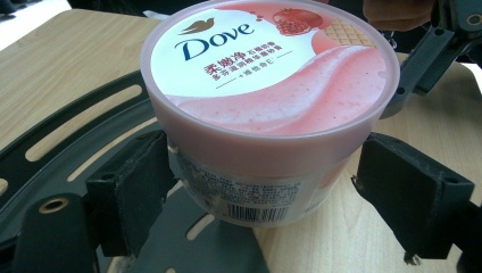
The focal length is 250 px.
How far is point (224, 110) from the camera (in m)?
0.07
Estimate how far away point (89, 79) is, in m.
0.30
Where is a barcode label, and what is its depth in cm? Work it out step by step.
Location: (250, 214)
Edges: (228, 212), (285, 215)
Size in pixels = sqrt((285 - 228)^2 + (215 - 212)^2) = 57 px
True size: about 2.1 cm
Distance = focal length * true size / size in pixels = 250 * 2.1 / 57 = 9.2 cm
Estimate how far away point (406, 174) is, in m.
0.07
